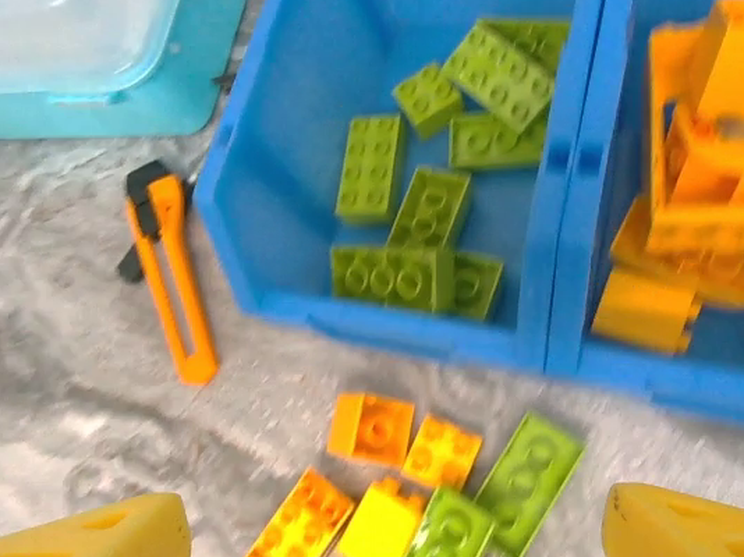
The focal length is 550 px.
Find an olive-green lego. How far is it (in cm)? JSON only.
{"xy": [429, 98], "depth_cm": 31.9}
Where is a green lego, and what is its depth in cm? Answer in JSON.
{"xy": [450, 540], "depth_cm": 25.2}
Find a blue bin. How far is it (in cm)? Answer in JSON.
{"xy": [339, 36], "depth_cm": 29.8}
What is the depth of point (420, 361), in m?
0.300
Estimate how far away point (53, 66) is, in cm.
33.3
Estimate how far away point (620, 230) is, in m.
0.261
